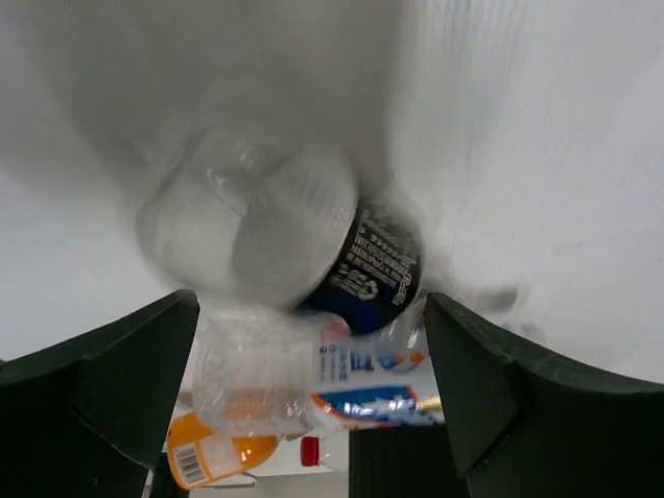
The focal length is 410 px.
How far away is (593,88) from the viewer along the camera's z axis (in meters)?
0.136

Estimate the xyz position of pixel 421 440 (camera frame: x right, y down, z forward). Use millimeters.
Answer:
(65, 140, 299)

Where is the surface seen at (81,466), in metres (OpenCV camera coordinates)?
(-0.050, 0.043, 0.079)

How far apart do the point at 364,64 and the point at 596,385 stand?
0.104 metres

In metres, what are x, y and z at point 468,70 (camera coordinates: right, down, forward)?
(0.043, -0.056, 0.129)

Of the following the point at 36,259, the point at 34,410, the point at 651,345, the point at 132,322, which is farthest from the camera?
the point at 651,345

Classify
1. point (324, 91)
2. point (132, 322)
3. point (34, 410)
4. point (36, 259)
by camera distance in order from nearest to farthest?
1. point (34, 410)
2. point (132, 322)
3. point (324, 91)
4. point (36, 259)

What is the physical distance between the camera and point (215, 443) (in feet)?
1.136

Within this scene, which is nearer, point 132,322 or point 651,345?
point 132,322

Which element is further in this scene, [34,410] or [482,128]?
[482,128]

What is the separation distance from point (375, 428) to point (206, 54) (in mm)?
302

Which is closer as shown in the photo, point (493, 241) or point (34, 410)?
point (34, 410)

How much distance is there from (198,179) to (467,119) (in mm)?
102

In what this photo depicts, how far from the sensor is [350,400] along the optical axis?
211mm

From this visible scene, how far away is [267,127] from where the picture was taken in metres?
0.143

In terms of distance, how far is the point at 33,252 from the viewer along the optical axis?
19.3 centimetres

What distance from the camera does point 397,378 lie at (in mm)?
210

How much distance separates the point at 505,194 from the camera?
17.6 centimetres

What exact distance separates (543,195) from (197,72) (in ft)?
0.477

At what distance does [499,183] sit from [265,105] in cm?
9.9

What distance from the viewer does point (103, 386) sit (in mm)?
86

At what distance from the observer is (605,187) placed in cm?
17.4

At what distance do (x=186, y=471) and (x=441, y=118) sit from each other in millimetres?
349
